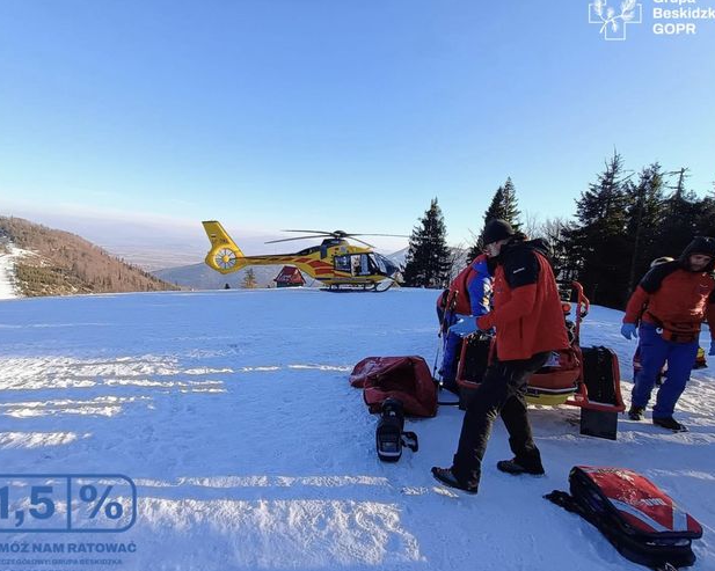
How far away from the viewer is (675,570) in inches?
74.1

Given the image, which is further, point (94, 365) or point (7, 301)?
point (7, 301)

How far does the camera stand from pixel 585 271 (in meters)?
24.9

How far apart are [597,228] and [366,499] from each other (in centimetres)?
2745

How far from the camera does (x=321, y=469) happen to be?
2.76m

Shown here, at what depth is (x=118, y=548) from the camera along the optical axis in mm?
1991

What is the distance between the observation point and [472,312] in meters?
3.95

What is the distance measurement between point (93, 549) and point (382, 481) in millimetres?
1790

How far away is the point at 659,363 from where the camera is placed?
12.5 ft

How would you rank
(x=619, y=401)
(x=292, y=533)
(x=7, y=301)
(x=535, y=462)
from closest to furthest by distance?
(x=292, y=533) → (x=535, y=462) → (x=619, y=401) → (x=7, y=301)

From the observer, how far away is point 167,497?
2375 millimetres

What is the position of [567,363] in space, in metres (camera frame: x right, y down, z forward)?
(1.88, 0.70, 3.23)

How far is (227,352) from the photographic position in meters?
6.06

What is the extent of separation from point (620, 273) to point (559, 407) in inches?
969

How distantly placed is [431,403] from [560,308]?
1744 millimetres

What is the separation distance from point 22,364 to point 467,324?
20.7ft

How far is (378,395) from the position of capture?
3624 millimetres

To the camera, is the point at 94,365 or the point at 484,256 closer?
the point at 484,256

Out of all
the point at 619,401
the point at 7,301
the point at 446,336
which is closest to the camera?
the point at 619,401

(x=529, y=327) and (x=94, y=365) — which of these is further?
(x=94, y=365)

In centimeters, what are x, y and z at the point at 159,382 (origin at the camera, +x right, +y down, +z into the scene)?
(-254, 125, 455)

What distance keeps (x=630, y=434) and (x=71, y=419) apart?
5436 mm

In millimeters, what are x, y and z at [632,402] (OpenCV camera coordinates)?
(2991, 1275, 3939)
